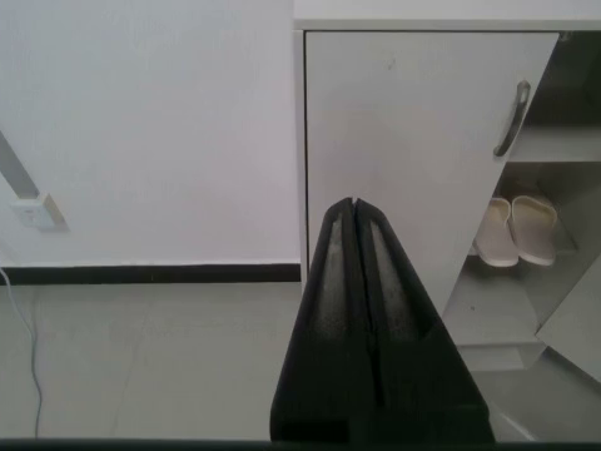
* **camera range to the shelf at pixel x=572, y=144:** 62.1 cm
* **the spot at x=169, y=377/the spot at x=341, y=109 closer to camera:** the spot at x=341, y=109
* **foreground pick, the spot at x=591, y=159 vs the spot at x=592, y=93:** the spot at x=591, y=159
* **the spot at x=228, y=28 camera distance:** 69.0 cm
